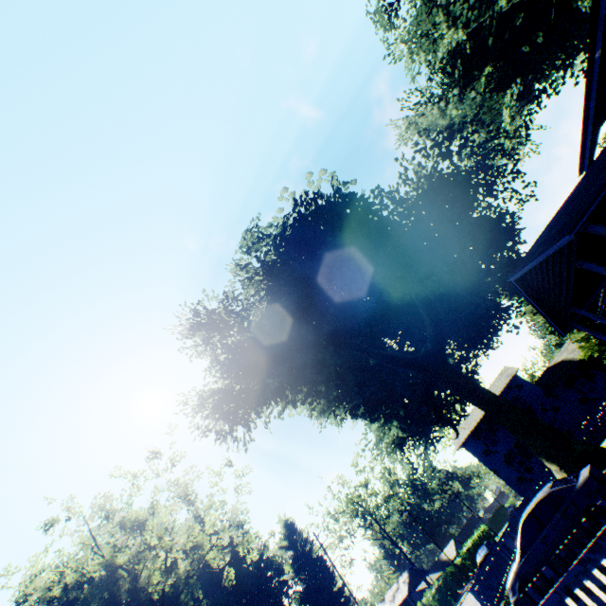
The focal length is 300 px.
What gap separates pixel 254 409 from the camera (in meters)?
19.0

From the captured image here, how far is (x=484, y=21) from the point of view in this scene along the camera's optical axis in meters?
25.6

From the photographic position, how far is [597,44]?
4.52 metres

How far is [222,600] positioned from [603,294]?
178ft

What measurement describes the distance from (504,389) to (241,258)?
32087 millimetres

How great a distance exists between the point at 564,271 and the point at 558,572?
9660 millimetres

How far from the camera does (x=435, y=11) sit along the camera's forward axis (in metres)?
27.7

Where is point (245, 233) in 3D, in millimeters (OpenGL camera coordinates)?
(-4800, 5832, -25391)

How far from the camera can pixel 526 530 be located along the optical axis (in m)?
9.44

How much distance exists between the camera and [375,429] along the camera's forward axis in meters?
28.9

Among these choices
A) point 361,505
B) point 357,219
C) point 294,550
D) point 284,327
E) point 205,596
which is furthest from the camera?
point 361,505

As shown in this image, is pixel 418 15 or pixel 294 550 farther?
pixel 294 550

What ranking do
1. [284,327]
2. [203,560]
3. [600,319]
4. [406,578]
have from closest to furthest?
1. [600,319]
2. [284,327]
3. [203,560]
4. [406,578]

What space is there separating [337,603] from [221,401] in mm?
32149

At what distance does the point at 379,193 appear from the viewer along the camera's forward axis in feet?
56.5

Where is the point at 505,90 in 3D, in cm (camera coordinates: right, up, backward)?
(1912, 2010, -2866)

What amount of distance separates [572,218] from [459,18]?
2904 cm

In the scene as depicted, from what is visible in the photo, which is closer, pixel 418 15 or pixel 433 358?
pixel 433 358

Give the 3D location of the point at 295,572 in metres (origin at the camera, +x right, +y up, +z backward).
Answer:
(-0.84, -31.78, -35.75)

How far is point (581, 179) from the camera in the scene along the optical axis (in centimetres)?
1317

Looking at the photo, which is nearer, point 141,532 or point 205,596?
point 141,532

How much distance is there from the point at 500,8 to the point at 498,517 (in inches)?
3912

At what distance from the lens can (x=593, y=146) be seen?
6152 mm
